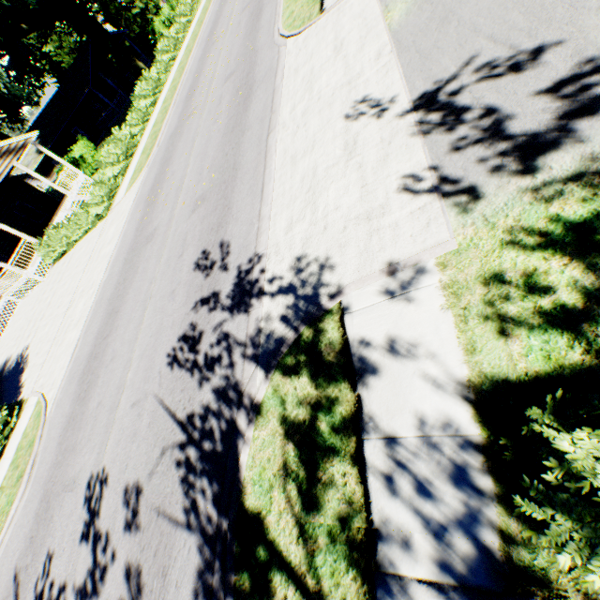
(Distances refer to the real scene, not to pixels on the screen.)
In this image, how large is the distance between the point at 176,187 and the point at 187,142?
2.99 meters

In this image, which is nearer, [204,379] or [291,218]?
[204,379]

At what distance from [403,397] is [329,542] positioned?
1742mm

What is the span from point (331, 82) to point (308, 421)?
7892 millimetres

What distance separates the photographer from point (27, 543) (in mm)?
7355

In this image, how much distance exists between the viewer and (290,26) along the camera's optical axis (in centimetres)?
1101

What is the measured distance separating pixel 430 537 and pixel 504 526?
635mm

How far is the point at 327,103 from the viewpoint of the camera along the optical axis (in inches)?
281

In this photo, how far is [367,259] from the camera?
4539 millimetres

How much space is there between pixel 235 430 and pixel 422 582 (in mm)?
3015

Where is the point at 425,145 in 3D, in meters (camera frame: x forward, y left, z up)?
(4.82, -2.01, 2.48)

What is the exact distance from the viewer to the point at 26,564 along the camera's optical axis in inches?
274

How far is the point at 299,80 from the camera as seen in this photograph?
8703 millimetres

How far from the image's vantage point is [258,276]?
6.06 metres

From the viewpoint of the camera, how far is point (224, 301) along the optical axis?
6.45 metres

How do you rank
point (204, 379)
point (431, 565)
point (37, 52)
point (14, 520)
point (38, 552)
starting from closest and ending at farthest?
1. point (431, 565)
2. point (204, 379)
3. point (38, 552)
4. point (14, 520)
5. point (37, 52)

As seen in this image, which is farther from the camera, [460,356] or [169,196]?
[169,196]

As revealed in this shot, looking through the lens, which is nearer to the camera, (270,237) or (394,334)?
(394,334)

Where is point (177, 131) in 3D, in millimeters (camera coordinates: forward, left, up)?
(15234, 6213, 8546)

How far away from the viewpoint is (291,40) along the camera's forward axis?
34.7 feet

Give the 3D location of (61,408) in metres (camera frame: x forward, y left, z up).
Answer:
(9.54, 7.59, -3.44)

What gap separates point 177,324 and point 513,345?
664 centimetres

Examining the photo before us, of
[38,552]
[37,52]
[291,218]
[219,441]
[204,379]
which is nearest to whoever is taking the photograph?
[219,441]
